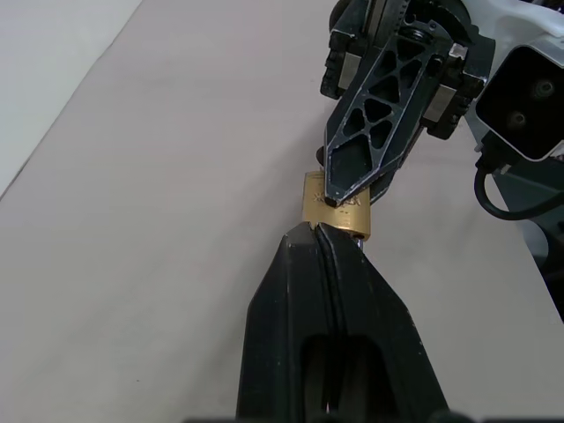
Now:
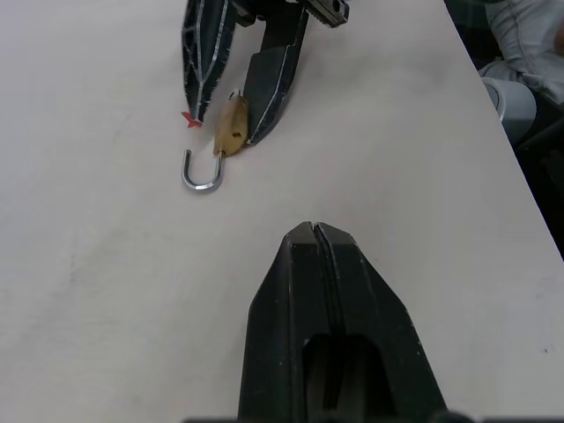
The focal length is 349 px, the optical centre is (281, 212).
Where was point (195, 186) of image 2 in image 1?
hidden
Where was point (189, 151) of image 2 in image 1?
hidden
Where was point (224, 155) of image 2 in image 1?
hidden
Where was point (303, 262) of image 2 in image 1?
on the gripper
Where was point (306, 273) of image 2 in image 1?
on the gripper
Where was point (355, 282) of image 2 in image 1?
on the gripper
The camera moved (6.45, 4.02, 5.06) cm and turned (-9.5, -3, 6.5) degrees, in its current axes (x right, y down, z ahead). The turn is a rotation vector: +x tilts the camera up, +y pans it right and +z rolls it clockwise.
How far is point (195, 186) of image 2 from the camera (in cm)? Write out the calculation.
In image 1: hidden, so can't triangulate
Depth by eye: about 16.7 cm
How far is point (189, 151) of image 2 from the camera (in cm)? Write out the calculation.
In image 1: hidden, so can't triangulate
Depth by eye: about 18.0 cm
